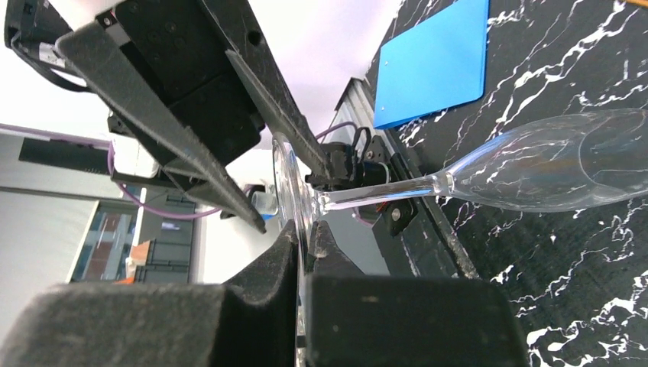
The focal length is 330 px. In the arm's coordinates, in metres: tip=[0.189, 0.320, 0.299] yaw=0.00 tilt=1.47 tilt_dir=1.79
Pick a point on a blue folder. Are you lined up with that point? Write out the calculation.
Blue folder: pixel (432, 59)
Going straight down, the gripper lands at: (636, 272)
Gap right in the image ≈ -0.128 m
Gap up in the image ≈ 0.345 m
Image right, in the arm's axes = (cos(yaw), sin(yaw)) = (cos(0.00), sin(0.00)) = (1.000, 0.000)
Image up, in the arm's axes = (-sin(yaw), cos(yaw)) = (0.000, 1.000)
Move = gap right · image right + gap up · image up = -0.128 · (1.000, 0.000) + 0.345 · (0.000, 1.000) = (-0.128, 0.345) m
New position = tip + move = (0.189, 0.320) + (-0.128, 0.345) = (0.061, 0.665) m
Length of the move = √((-0.128)² + 0.345²) = 0.368 m
Lined up (within 0.02 m)? 0.368 ≥ 0.02, so no
